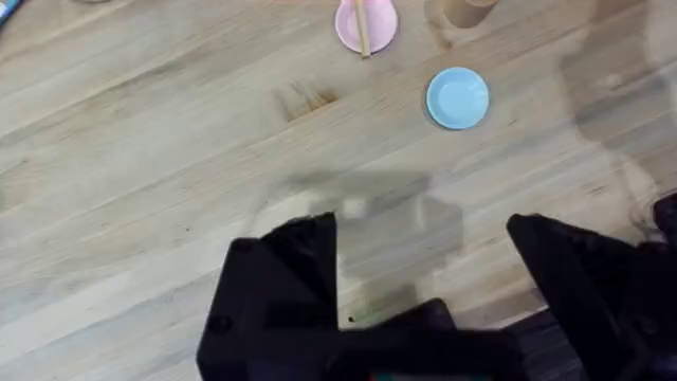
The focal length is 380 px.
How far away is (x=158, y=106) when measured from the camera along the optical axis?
0.506 m

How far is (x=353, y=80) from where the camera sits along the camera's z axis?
50.4 centimetres

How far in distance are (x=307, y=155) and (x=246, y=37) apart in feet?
0.569

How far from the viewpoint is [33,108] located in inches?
19.99

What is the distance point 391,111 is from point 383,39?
9.2cm

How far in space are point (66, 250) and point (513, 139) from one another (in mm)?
604

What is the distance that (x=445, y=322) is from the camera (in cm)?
49.2

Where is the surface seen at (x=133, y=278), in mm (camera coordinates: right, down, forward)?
(-265, 111, 506)

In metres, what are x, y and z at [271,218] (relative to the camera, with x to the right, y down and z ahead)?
(-0.084, 0.032, 0.504)

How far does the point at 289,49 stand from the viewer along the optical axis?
0.505 metres

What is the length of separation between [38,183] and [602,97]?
74.7cm

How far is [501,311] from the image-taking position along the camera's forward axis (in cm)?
50.2

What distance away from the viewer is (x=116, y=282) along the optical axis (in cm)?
50.6

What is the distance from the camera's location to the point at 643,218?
0.500m

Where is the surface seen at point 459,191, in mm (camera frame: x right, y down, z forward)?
(162, -4, 502)

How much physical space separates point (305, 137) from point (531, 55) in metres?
0.313

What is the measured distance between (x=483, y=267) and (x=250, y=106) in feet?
1.216

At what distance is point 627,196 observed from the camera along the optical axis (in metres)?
0.500
